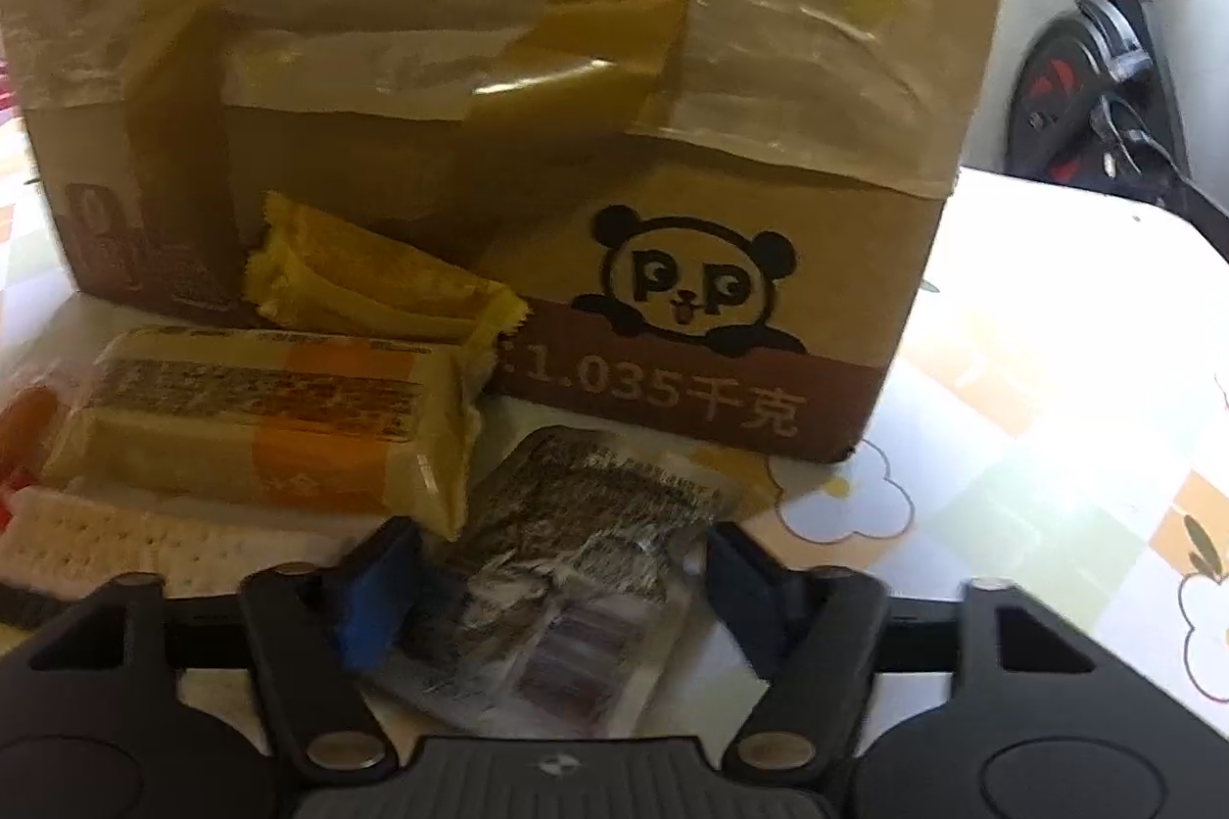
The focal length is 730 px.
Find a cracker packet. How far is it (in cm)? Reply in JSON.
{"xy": [172, 544], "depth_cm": 13.3}
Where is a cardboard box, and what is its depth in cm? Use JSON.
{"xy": [466, 5], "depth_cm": 14.4}
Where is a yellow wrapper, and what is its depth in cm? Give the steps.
Position in the image: (378, 289)
Edge pixels: (258, 250), (493, 345)
Apparent span = sqrt((493 - 258)^2 + (345 - 250)^2) = 253 px
Actual span: about 6.8 cm
Distance = focal length * actual span / apparent span = 730 * 6.8 / 253 = 19.6 cm
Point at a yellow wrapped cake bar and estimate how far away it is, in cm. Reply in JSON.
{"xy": [270, 426], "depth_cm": 16.8}
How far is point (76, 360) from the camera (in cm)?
23.0
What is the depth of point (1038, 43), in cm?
115.2
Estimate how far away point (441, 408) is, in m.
0.175
